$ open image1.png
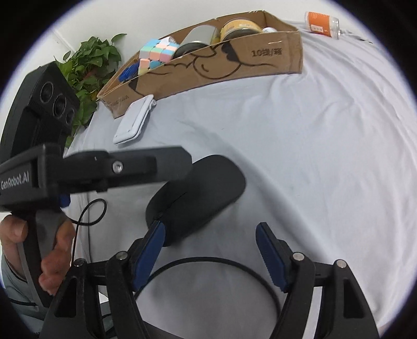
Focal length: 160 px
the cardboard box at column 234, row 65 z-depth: 0.212 meters
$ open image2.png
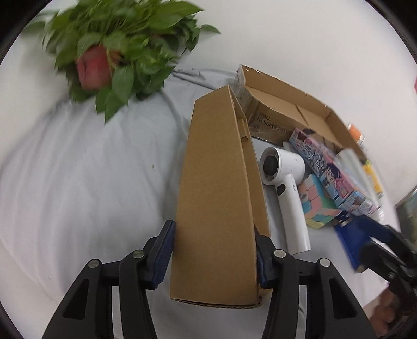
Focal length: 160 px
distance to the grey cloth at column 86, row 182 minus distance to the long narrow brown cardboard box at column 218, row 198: 0.058 meters
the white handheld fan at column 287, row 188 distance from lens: 0.195 meters
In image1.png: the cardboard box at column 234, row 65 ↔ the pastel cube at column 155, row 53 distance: 0.133 meters
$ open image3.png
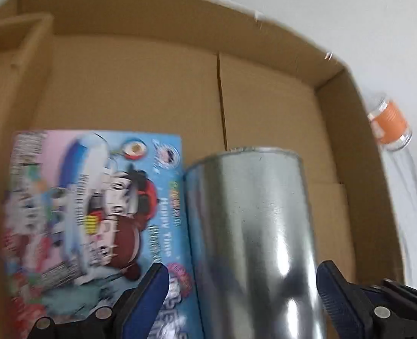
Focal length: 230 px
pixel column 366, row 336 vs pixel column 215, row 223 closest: pixel column 366, row 336
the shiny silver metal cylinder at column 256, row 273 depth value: 0.117 meters
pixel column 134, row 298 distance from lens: 0.087 meters
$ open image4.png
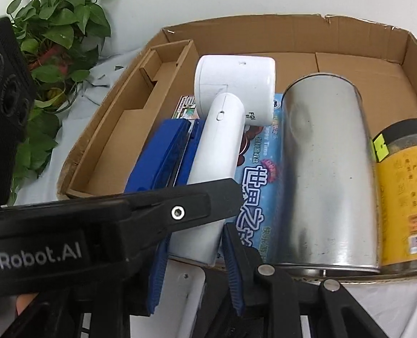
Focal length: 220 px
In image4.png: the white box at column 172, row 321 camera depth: 0.157 meters
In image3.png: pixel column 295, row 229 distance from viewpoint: 0.127 meters
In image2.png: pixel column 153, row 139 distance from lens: 0.240 meters
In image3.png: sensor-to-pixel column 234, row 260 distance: 0.123 meters
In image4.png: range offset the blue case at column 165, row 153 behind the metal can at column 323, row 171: 0.045 meters
